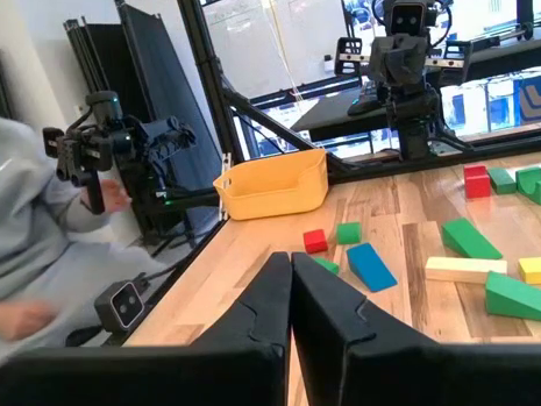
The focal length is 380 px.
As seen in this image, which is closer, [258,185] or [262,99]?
[258,185]

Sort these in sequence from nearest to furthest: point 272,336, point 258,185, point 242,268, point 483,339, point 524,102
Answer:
point 272,336 → point 483,339 → point 242,268 → point 258,185 → point 524,102

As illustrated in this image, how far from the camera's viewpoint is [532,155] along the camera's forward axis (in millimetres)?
647

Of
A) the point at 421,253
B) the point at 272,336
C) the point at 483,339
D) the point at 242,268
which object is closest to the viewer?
the point at 272,336

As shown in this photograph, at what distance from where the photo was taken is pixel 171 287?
1.749 ft

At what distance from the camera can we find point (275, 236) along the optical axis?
1.995ft

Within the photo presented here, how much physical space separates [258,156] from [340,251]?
0.378m

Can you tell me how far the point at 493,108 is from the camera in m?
3.100

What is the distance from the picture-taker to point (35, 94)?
229.0 cm

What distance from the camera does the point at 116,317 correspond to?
0.439 meters

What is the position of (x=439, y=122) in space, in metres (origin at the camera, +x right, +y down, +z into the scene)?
(0.316, -0.151, 0.722)

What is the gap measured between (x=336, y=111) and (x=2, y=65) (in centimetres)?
221.2

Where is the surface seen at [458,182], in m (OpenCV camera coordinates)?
(0.303, -0.034, 0.621)

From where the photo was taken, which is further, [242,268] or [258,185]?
[258,185]

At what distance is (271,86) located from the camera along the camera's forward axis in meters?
3.155

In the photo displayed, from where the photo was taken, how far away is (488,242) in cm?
41.3

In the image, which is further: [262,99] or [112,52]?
[262,99]

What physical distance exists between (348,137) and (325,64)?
203.5cm

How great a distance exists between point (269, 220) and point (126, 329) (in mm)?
310

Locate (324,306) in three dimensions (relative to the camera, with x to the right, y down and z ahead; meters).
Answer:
(0.010, 0.020, 0.073)

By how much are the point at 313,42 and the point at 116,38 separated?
1.426 m

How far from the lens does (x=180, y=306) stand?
479 mm

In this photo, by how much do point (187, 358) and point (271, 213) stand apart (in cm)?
64.6
